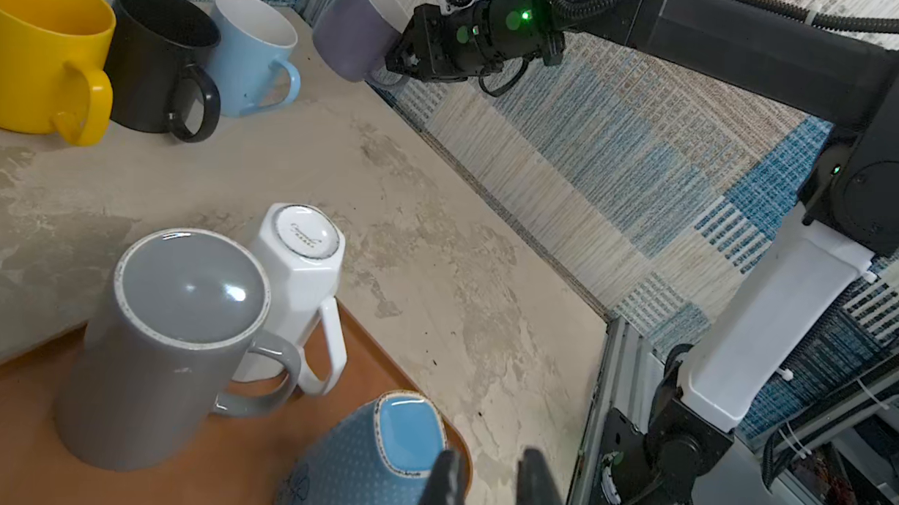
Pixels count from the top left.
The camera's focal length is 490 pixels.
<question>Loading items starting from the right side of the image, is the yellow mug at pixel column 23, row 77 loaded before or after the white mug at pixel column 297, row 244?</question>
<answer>after</answer>
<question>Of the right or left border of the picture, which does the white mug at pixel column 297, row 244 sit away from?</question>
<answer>right</answer>
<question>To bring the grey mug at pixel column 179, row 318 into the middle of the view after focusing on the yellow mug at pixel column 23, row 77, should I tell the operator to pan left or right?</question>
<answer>right</answer>
